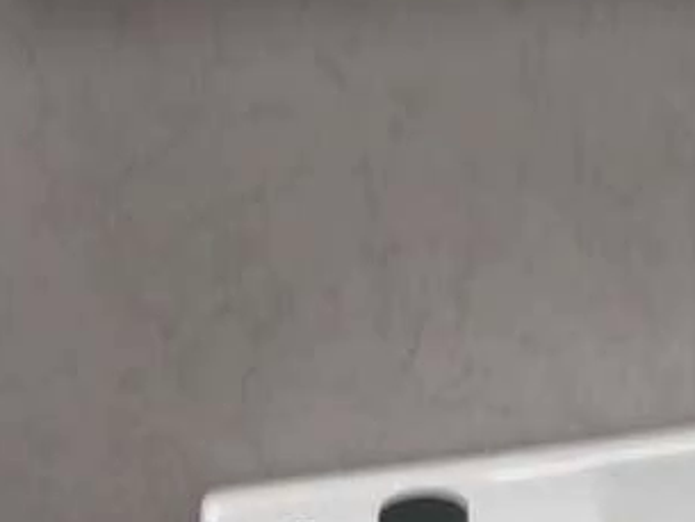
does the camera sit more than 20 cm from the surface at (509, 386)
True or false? true
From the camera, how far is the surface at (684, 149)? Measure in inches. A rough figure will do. roughly 18 in
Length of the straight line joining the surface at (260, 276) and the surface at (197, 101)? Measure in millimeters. roughly 90 mm
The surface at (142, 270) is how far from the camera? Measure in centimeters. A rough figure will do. roughly 46 cm
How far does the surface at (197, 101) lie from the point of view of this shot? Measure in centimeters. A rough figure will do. roughly 45 cm
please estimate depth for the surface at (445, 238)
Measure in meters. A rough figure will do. roughly 0.47 m
